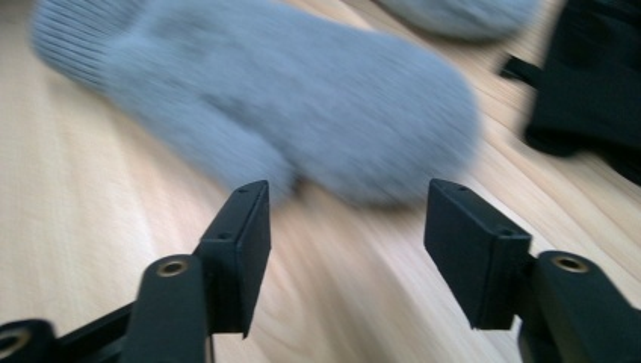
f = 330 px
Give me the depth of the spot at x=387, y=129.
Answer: 4.7 inches
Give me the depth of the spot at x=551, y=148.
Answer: 5.8 inches
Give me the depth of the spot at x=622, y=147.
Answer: 5.5 inches
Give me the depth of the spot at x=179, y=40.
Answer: 6.0 inches
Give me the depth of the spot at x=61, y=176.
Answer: 6.4 inches
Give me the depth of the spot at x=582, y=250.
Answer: 5.0 inches
